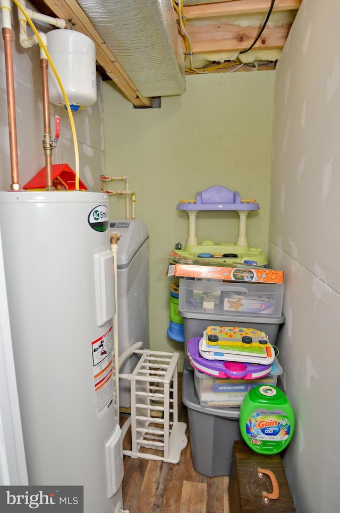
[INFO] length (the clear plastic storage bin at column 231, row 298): 0.44 m
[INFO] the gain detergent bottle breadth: 0.19 m
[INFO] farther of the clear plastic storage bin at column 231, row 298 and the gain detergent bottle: The clear plastic storage bin
